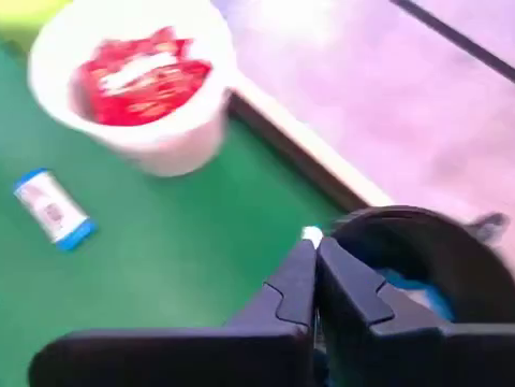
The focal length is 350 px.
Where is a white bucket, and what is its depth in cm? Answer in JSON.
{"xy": [170, 145], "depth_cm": 28.4}
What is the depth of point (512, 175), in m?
1.326
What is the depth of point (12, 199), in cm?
34.4
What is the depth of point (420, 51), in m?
1.548
